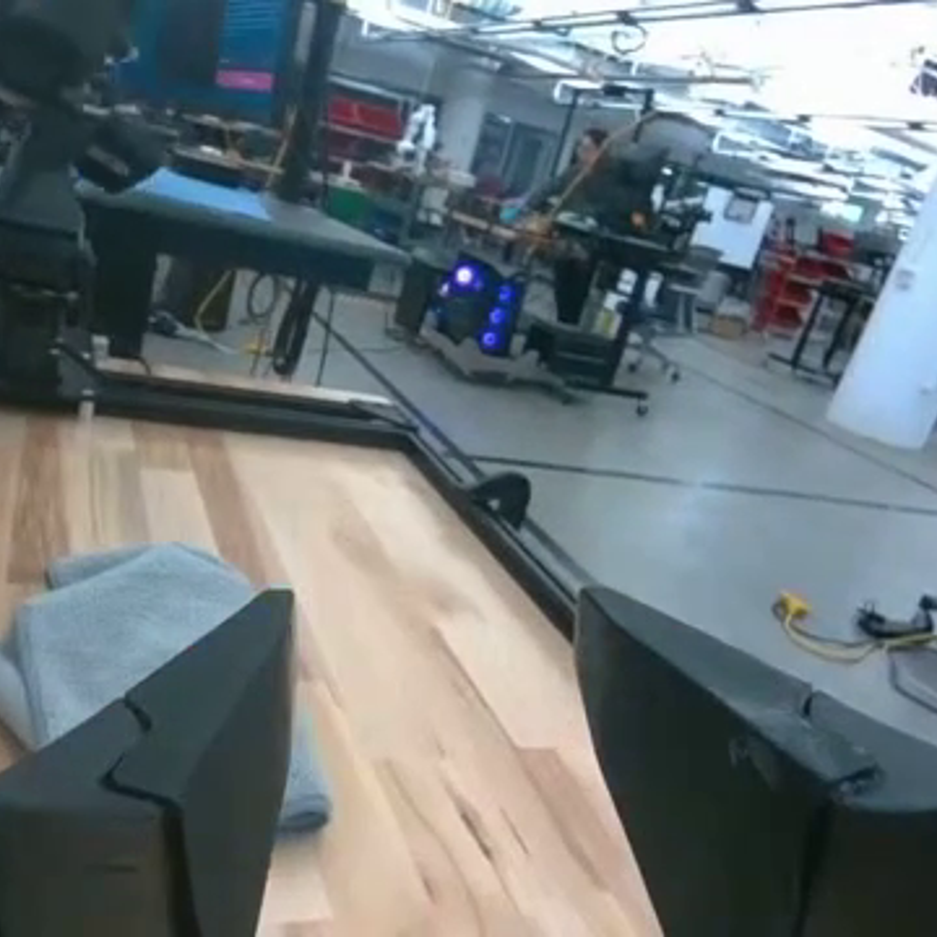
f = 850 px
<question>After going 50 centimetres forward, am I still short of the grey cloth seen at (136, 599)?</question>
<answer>No.</answer>
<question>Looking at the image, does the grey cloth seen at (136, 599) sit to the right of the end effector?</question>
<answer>No.</answer>
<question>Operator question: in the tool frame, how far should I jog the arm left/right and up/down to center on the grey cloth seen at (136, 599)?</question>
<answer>12.4 centimetres left / 16.1 centimetres down.</answer>
